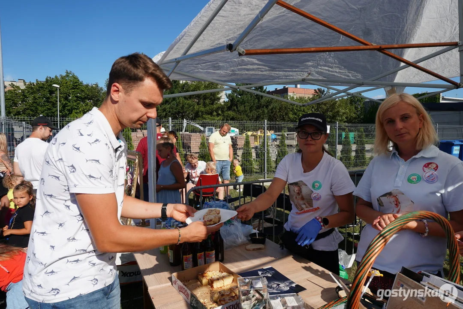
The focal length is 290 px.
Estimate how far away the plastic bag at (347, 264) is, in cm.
336.5
